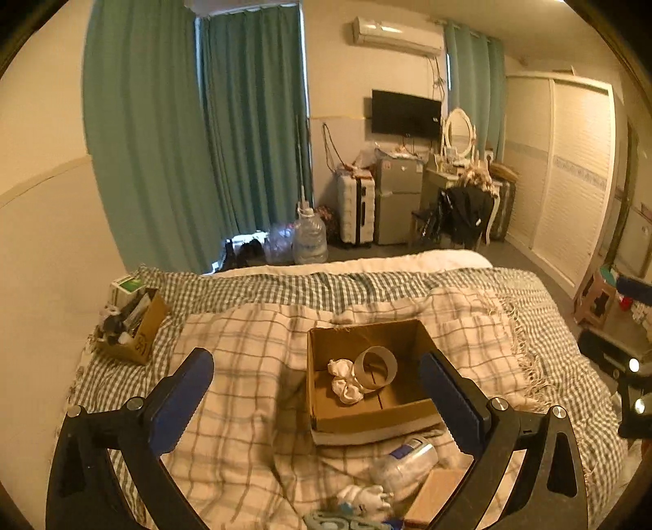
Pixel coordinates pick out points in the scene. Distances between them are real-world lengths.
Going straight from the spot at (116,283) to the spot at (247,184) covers 77 inches.
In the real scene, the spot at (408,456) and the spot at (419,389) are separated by 6 inches, point to point.
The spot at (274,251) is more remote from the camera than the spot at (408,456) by 72 inches.
